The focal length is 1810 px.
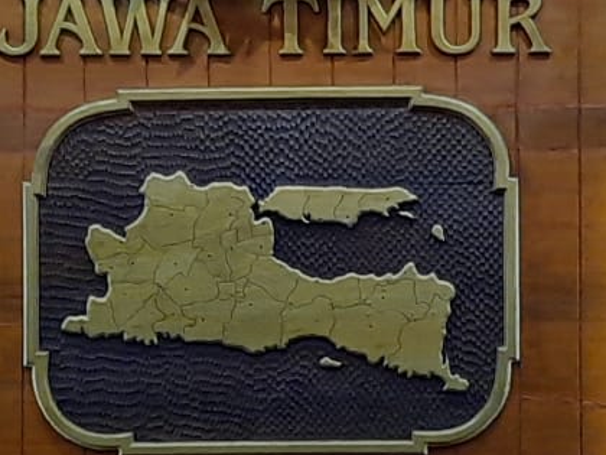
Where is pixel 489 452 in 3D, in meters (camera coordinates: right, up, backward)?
(0.55, -0.66, -5.26)

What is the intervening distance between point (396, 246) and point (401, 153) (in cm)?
28

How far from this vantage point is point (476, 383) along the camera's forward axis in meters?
5.27

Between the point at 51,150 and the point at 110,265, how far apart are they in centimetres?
38

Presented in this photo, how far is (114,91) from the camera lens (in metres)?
5.44

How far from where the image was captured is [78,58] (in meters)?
5.46

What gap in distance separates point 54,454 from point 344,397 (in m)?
0.87

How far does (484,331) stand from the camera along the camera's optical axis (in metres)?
5.29

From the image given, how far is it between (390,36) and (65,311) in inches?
49.5

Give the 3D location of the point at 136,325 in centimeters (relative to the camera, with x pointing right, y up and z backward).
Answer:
(-49, -29, -533)

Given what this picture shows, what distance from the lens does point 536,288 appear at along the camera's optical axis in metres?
5.31

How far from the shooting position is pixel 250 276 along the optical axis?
5334 mm

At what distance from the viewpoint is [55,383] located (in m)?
5.35

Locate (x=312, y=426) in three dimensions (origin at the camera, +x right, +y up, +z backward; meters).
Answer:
(0.03, -0.58, -5.28)

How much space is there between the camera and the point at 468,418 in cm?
527

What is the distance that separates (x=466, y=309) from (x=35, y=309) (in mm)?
1266

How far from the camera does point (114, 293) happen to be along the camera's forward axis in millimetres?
5345

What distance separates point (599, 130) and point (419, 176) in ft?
1.81
